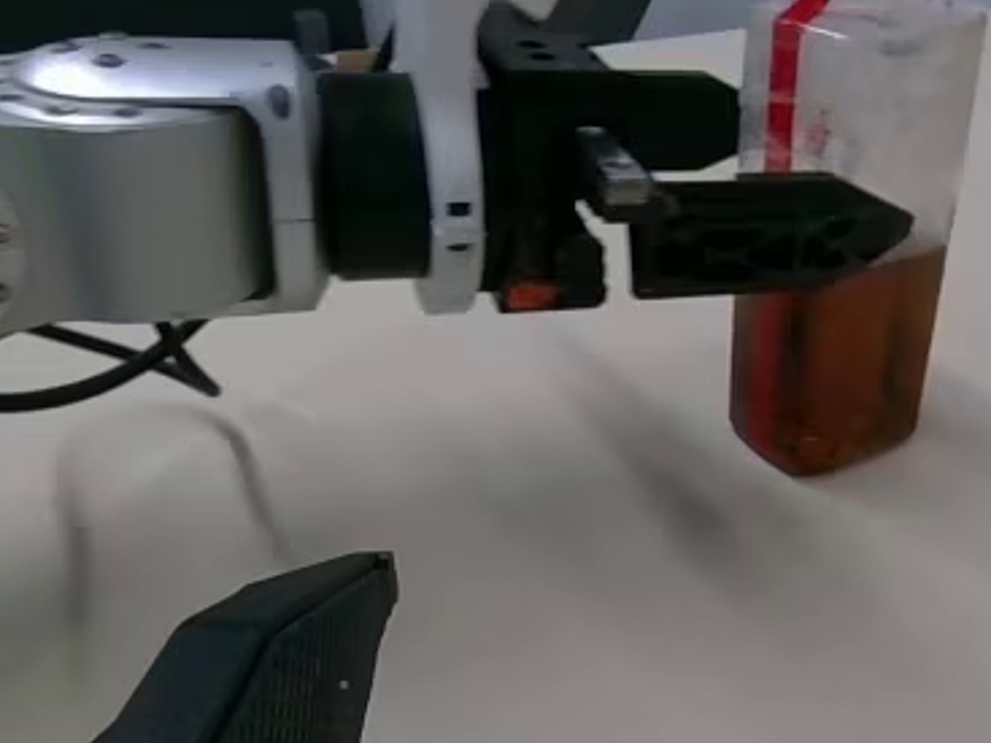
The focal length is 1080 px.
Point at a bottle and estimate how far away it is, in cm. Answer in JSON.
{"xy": [862, 66], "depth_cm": 25.6}
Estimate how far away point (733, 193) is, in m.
0.248
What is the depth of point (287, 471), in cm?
33.6
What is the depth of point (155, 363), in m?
0.311
